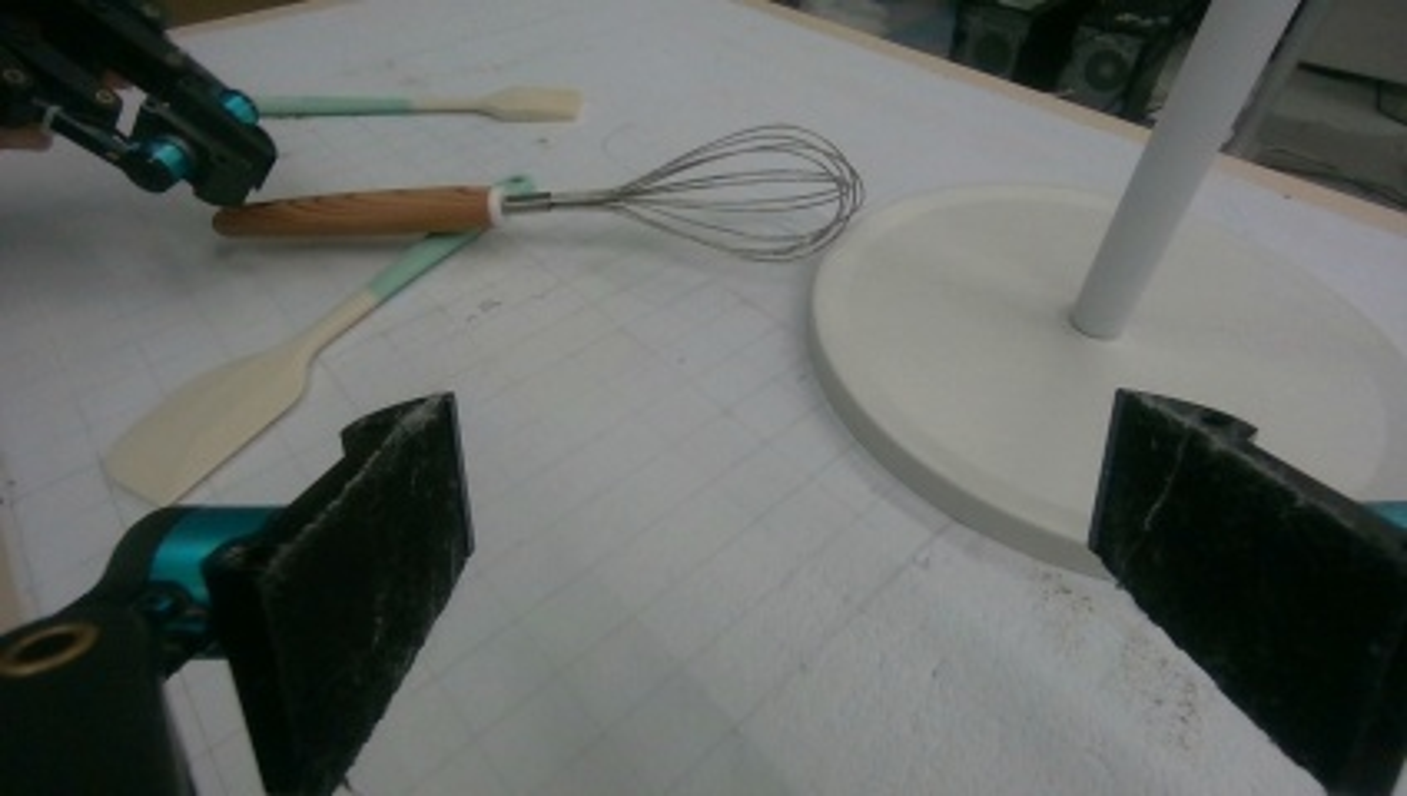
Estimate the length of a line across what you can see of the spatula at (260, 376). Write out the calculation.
Actual size ≈ 14.7 cm
Opposite edges: (127, 485), (433, 236)
Size in the image = √((433 - 127)² + (485 - 236)²) = 395 px
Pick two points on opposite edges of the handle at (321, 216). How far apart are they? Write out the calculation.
Actual size ≈ 12.0 cm
Opposite edges: (213, 222), (495, 207)
Size in the image = √((495 - 213)² + (222 - 207)²) = 282 px
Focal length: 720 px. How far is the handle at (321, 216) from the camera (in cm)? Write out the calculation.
Distance from the camera = focal length · actual size / size in the image = 720 · 12.0 / 282 = 30.6 cm
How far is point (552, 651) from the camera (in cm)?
18.6
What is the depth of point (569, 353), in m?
0.269
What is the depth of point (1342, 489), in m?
0.208
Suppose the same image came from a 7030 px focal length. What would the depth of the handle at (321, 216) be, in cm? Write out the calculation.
Distance from the camera = focal length · actual size / size in the image = 7030 · 12.0 / 282 = 299.1 cm
